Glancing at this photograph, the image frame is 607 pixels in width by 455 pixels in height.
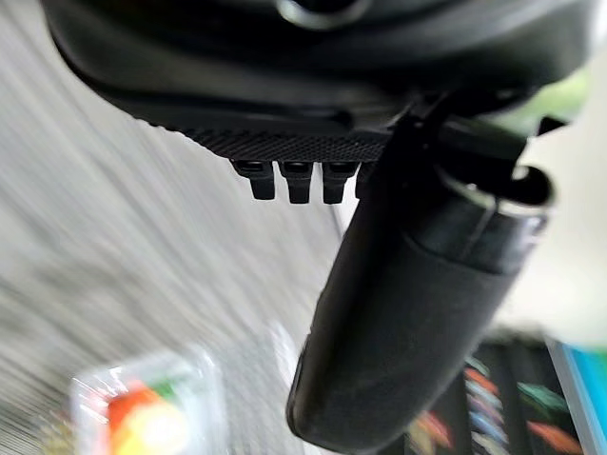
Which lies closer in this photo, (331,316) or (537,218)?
(537,218)

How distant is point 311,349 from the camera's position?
0.270 ft

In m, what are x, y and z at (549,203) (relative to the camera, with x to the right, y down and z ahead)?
(0.042, -0.004, 0.047)

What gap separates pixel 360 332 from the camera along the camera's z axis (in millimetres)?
67

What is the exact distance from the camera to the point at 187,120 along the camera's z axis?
0.191 feet

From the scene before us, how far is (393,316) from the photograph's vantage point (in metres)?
0.062

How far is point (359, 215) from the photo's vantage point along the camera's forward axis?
0.217ft

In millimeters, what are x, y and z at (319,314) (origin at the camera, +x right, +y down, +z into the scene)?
(4, 24, 80)

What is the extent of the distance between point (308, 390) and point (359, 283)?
43mm

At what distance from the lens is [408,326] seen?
2.45 inches

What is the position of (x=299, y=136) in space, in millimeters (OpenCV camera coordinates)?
(-1, -20, 64)

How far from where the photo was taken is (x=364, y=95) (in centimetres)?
4.7

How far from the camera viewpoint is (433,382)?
7.0cm

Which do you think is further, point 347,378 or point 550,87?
point 347,378

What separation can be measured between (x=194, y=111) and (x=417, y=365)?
7.3 centimetres

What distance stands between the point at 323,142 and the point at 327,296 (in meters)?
0.041

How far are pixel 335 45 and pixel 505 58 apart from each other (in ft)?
0.078

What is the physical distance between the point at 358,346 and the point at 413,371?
0.050 ft

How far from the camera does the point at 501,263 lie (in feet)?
0.167

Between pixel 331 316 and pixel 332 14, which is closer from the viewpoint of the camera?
pixel 332 14
